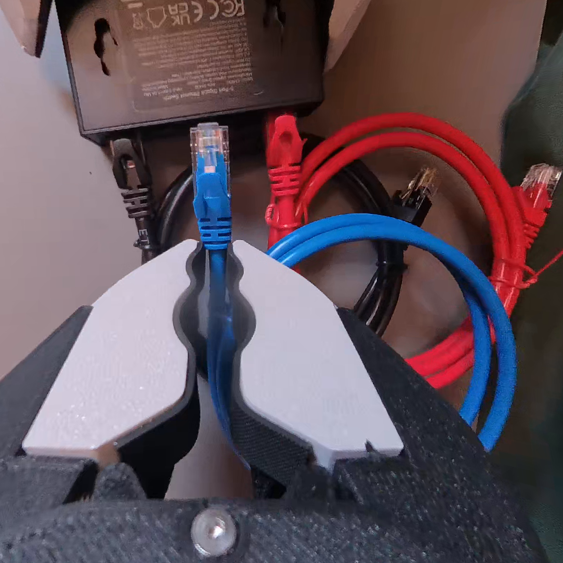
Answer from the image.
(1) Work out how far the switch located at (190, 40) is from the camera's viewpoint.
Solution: Around 11.9 cm.
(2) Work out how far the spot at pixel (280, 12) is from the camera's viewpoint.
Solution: Around 12.5 cm.
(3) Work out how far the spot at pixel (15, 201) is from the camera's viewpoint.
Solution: Around 12.7 cm.
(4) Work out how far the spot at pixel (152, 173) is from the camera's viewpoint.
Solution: Around 14.8 cm.
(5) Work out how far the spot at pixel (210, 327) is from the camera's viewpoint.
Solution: Around 13.8 cm.
